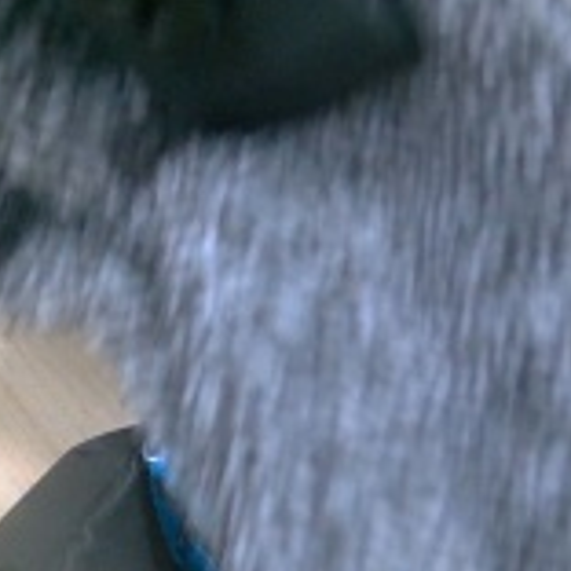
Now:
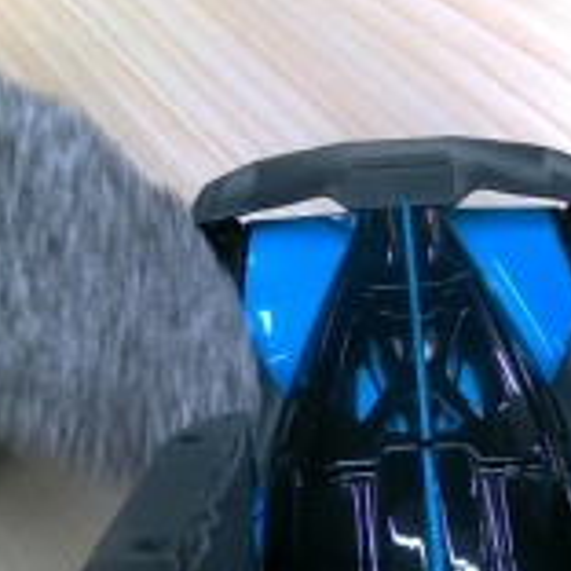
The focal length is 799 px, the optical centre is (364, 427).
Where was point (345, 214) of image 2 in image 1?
out of view
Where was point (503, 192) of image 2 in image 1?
out of view
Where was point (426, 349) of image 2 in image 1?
out of view
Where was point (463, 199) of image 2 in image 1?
out of view
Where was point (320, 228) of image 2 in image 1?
out of view
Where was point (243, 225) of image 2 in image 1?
out of view
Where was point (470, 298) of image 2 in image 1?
out of view
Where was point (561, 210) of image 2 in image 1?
out of view
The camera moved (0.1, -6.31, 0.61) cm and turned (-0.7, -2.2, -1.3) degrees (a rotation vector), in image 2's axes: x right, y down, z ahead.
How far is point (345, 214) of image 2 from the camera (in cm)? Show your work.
Same point in image 1: out of view, so can't triangulate
Depth by eye ≈ 11.6 cm
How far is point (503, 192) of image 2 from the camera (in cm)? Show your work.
Same point in image 1: out of view, so can't triangulate
Depth by eye ≈ 11.9 cm
